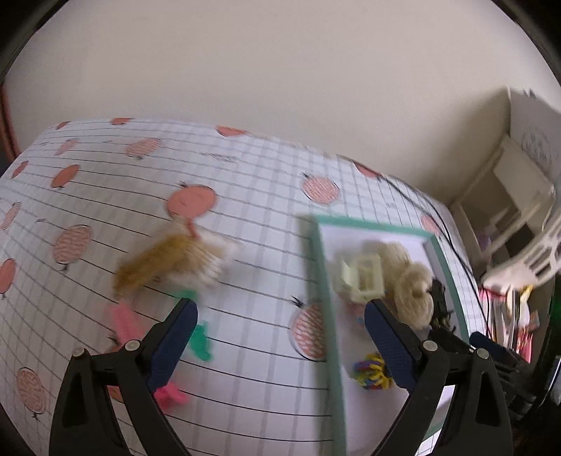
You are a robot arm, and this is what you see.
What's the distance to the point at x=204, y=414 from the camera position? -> 13.5 cm.
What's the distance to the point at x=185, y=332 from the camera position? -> 9.0 cm.
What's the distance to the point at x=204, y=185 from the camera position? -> 28.4 cm.
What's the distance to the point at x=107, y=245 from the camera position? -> 19.8 cm.
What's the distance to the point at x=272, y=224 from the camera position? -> 27.0 cm.
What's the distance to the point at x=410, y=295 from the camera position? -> 21.3 cm.
